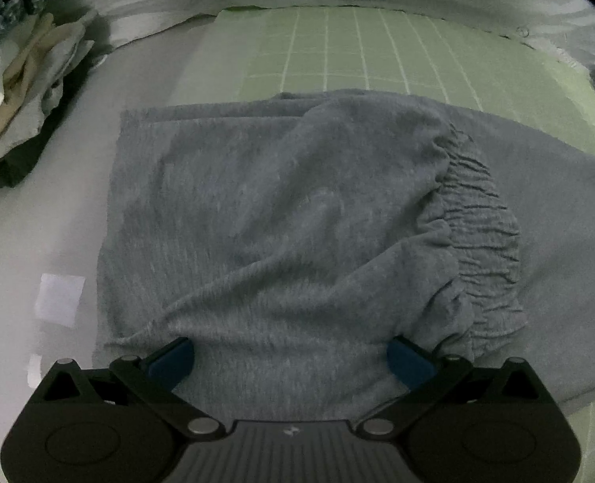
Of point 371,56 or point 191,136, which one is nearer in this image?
point 191,136

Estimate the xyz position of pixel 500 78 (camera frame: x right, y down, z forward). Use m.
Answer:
(0.243, -0.202, 0.250)

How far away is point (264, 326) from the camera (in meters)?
0.138

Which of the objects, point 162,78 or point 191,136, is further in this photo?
point 162,78

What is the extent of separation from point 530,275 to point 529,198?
0.222 ft

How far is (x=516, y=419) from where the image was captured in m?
0.047

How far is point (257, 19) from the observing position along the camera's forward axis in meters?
0.305

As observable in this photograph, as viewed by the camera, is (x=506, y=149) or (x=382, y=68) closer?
(x=506, y=149)

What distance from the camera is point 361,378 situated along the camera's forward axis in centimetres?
12.8

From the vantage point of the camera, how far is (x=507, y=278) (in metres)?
0.124

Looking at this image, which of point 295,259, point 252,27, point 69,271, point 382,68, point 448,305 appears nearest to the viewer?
point 448,305

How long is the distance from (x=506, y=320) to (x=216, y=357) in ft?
0.491

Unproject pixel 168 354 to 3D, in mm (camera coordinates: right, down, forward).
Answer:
(-53, 45, 106)

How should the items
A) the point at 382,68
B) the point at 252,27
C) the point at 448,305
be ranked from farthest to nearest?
1. the point at 252,27
2. the point at 382,68
3. the point at 448,305

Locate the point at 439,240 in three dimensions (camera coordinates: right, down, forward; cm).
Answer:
(6.9, -0.2, 13.2)

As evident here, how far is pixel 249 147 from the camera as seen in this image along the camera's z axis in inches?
6.38

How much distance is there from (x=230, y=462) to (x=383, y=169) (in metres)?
0.147

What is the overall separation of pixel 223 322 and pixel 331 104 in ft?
0.443

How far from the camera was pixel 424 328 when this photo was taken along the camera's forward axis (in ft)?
0.411

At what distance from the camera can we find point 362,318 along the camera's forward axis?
0.133 m

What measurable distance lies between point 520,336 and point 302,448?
0.533 feet

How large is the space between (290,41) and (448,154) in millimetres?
232

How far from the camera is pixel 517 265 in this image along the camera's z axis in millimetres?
126
